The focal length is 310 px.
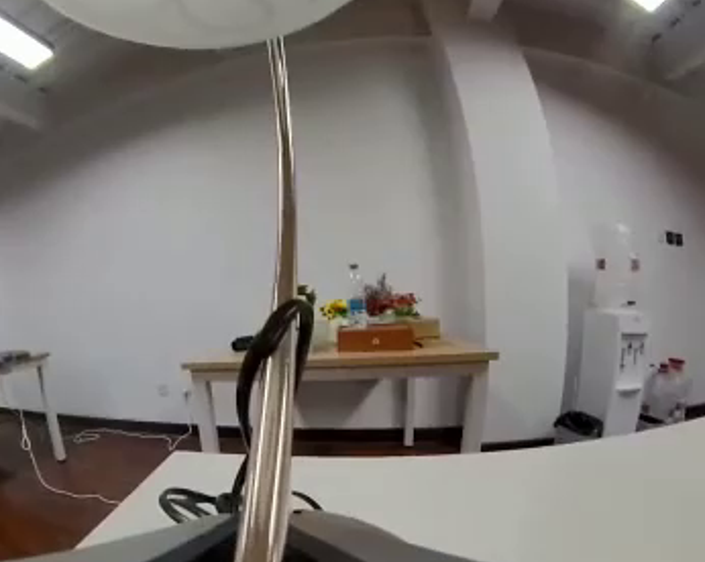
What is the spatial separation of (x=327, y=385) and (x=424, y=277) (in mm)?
926

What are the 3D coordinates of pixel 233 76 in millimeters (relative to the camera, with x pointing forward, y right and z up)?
(1986, -738, 1506)

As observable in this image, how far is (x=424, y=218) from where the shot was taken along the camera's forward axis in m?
2.038

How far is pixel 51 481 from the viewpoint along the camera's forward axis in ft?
3.212

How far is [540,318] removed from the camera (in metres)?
1.793

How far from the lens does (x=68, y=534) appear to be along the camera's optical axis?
66.2cm

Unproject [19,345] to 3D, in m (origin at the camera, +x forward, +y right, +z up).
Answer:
(1.791, -3.129, -0.444)

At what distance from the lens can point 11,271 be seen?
180.8 centimetres

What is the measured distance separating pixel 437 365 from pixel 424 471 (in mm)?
711

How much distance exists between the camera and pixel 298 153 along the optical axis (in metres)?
1.998

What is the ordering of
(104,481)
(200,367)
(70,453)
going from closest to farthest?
(200,367) < (104,481) < (70,453)

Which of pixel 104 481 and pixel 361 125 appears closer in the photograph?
pixel 104 481

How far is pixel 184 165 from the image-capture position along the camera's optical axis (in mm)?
1943

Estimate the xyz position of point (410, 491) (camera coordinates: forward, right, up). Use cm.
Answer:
(22.4, 5.8, -16.9)

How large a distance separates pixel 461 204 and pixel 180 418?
246.6 centimetres

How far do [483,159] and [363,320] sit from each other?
1312 millimetres

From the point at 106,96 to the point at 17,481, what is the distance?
9.572ft

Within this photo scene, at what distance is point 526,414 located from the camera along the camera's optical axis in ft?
5.781

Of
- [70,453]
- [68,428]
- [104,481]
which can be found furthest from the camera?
[68,428]

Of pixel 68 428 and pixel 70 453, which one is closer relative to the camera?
pixel 70 453

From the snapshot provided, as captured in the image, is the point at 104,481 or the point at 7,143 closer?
the point at 104,481

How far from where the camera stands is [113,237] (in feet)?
6.205

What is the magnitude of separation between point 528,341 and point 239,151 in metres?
2.130
